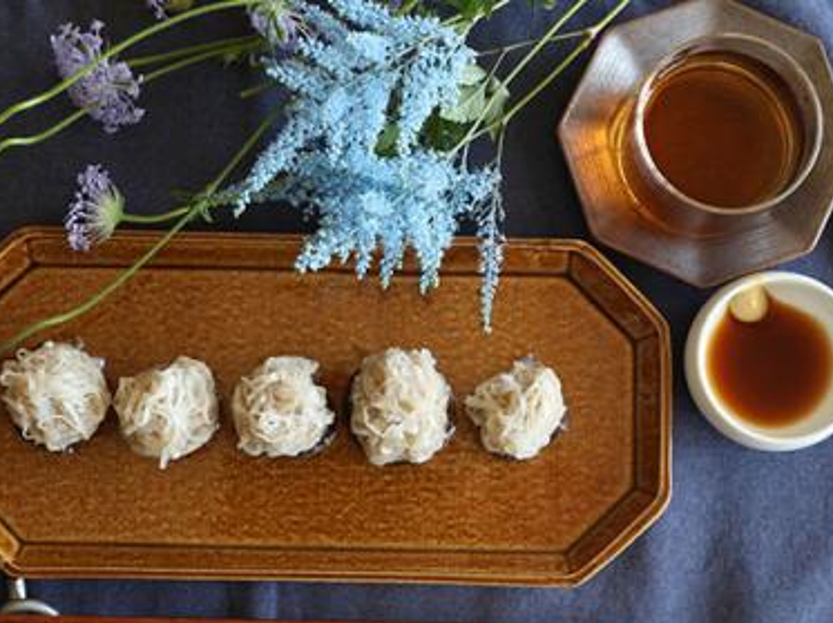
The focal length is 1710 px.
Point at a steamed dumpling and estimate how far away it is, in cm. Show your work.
Location: (400, 407)
Endpoints: (398, 349), (403, 461)
Size in the image = √((403 − 398)² + (461 − 349)²) = 112 px
Physical size ≈ 3.8 cm
Depth = focal length × physical size ÷ size in the image = 1710 × 3.8 ÷ 112 = 58.0 cm
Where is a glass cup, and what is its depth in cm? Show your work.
Location: (677, 199)
Endpoints: (646, 213), (793, 61)
Size in the image = √((793 − 646)² + (213 − 61)²) = 211 px
Physical size ≈ 7.3 cm
Depth = focal length × physical size ÷ size in the image = 1710 × 7.3 ÷ 211 = 59.2 cm
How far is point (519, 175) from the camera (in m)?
0.61
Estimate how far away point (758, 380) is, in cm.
61.5
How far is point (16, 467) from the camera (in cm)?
60.3
